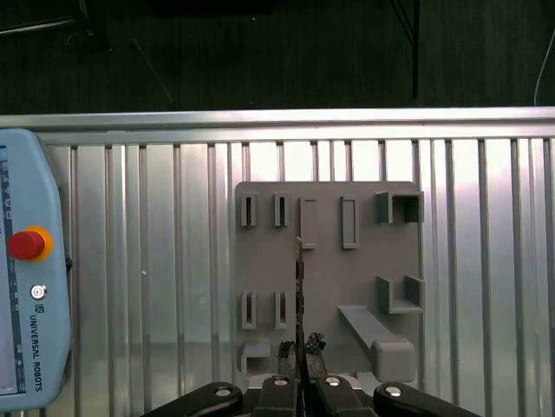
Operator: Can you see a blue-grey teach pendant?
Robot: yep
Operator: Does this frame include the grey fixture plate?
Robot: yep
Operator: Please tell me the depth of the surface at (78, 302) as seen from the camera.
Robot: 387 mm
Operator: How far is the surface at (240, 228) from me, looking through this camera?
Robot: 388 mm
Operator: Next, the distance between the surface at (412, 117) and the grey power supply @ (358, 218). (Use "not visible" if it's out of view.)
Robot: not visible
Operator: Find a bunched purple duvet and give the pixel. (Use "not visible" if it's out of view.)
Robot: not visible
